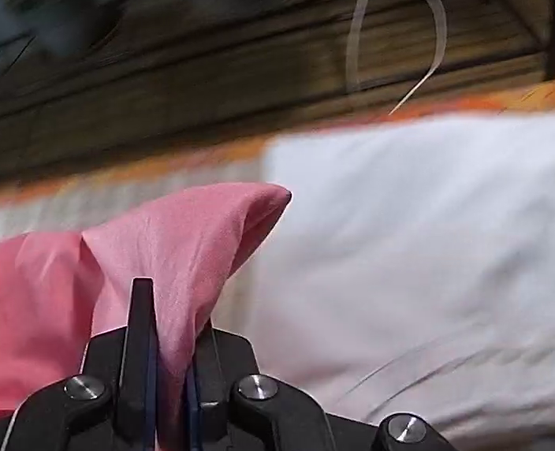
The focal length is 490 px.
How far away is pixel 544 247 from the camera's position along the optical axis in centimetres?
21.3

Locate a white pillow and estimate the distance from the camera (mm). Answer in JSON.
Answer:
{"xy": [468, 247], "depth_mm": 224}

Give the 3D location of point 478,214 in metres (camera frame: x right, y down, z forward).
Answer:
(0.101, -0.003, 0.231)

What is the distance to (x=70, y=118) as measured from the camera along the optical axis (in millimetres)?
1037

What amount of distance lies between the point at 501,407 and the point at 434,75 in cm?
77.9

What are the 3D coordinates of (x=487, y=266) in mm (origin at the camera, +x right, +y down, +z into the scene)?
(100, 21, 217)

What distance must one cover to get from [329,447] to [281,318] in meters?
0.155

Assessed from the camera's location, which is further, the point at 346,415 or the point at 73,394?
the point at 346,415

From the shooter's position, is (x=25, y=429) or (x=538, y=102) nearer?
(x=25, y=429)

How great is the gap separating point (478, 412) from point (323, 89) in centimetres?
79.0

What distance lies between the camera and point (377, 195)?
0.246m

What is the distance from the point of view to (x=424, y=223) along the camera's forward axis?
0.235 meters

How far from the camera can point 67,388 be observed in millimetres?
73

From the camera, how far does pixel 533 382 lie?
18.2 cm

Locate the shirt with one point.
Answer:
[27,326]

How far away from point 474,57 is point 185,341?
3.021ft

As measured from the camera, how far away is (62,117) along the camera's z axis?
41.36 inches

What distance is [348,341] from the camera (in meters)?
0.213

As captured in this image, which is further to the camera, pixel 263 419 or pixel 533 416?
pixel 533 416
